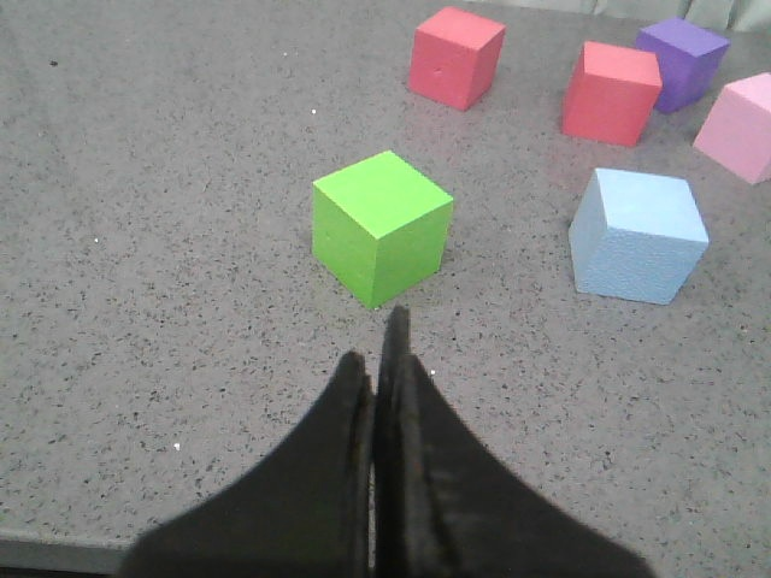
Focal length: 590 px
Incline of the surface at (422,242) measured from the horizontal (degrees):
89
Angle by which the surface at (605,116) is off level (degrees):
88
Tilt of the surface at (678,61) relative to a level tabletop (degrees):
89
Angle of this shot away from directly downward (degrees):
42
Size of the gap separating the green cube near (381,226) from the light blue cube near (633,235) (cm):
8.8
